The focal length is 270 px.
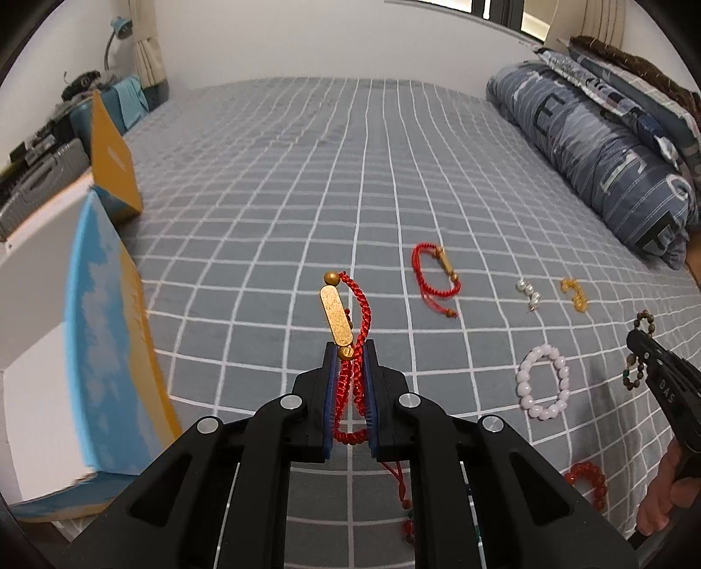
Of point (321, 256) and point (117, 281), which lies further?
point (321, 256)

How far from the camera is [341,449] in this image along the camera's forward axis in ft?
0.519

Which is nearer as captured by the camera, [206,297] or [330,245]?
[206,297]

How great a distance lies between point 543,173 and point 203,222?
785mm

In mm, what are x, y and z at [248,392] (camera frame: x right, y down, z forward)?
(-75, 77, 179)

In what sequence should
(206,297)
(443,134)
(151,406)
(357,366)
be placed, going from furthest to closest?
(443,134), (206,297), (151,406), (357,366)

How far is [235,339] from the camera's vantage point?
205 millimetres

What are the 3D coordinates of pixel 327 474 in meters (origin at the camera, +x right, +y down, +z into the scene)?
(-0.014, 0.123, 0.146)

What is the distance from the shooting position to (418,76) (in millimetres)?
798

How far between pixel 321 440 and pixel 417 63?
117.8 centimetres

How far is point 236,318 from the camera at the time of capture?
0.218 m

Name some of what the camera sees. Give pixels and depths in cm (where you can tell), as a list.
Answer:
- pale pink bead bracelet (543,387)
- yellow bead bracelet (578,296)
- gold bar (336,321): 12.0 cm
- rolled blue quilt (604,148)
- grey checked bedsheet (306,184): 37.9 cm
- open blue-and-yellow box (104,332)

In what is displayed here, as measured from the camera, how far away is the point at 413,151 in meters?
0.508

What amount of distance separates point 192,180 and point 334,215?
0.284m

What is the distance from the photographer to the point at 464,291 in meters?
0.251

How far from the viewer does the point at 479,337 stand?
0.218m

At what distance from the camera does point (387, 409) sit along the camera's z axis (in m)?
0.074

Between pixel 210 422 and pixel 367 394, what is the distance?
0.049m
